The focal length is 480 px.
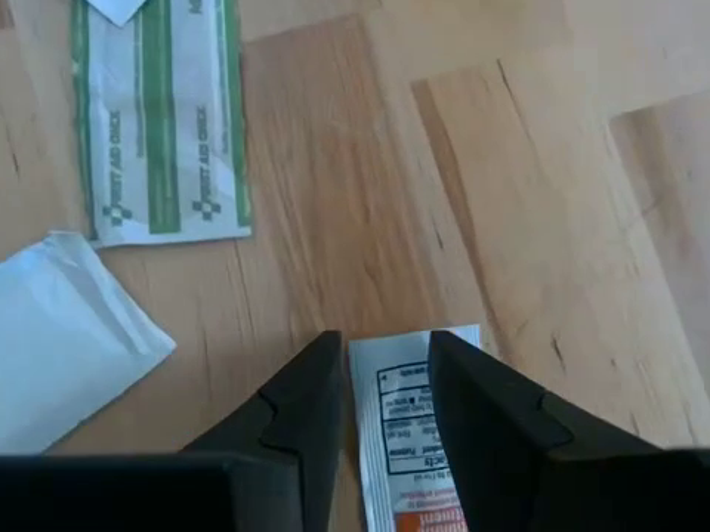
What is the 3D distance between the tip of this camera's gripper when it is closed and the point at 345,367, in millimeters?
13

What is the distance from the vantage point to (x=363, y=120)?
0.120 metres

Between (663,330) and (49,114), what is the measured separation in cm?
16.2

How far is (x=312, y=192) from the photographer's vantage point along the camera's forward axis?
11.7 centimetres

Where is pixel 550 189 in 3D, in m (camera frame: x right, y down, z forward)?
(0.050, -0.019, 0.123)

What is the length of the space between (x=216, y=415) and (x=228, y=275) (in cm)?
3.3

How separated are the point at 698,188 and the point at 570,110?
40 mm

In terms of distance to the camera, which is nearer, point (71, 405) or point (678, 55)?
point (71, 405)

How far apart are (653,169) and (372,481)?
0.351 ft

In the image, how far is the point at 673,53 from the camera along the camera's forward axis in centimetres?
13.0

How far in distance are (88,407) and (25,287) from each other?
0.031 meters

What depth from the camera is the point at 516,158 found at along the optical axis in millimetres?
123

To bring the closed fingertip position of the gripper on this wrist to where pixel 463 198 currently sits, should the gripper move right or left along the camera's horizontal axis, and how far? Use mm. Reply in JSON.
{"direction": "right", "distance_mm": 19}

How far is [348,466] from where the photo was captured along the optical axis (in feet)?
0.368

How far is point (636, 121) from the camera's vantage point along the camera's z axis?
127 millimetres

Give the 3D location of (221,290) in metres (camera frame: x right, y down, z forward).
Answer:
(-0.032, 0.006, 0.113)

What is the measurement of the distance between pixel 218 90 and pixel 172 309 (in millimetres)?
54

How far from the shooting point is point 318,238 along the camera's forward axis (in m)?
0.116

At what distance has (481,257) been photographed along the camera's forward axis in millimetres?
120

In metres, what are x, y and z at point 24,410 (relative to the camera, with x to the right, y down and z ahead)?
(-0.074, 0.032, 0.105)

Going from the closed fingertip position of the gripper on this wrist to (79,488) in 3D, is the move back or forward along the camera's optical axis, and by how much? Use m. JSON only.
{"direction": "back", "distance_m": 0.075}

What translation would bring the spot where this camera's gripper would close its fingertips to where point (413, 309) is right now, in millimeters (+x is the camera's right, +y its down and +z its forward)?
(6, -8, 8)

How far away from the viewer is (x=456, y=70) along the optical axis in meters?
0.124
